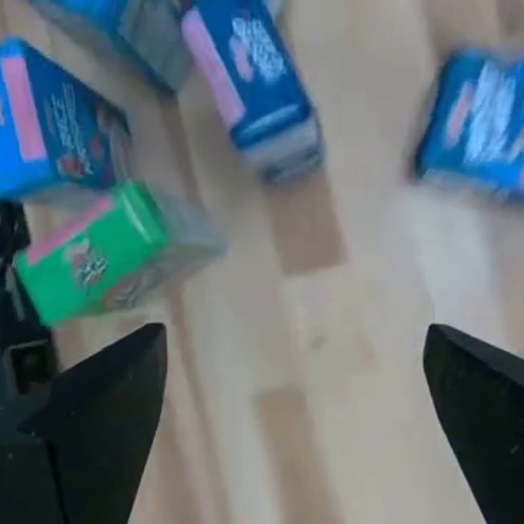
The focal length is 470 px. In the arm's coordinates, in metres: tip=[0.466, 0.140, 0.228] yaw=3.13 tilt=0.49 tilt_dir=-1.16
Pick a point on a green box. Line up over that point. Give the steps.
Green box: at (111, 249)
Where the gripper would land: (338, 317)
Gap right in the picture ≈ -0.099 m
Gap up in the picture ≈ 0.035 m
Picture right, in the arm's axes = (cos(yaw), sin(yaw)) = (cos(3.13), sin(3.13)) = (-1.000, 0.012)
Picture up, in the arm's axes = (-sin(yaw), cos(yaw)) = (-0.012, -1.000)
Move = gap right × picture right + gap up × picture up = -0.099 × (-1.000, 0.012) + 0.035 × (-0.012, -1.000) = (0.099, -0.036) m
Target = tip + move = (0.466, 0.140) + (0.099, -0.036) = (0.565, 0.104) m
Distance to move = √(0.099² + (-0.036)²) = 0.105 m
Already lined up (within 0.02 m)? 0.105 ≥ 0.02, so no
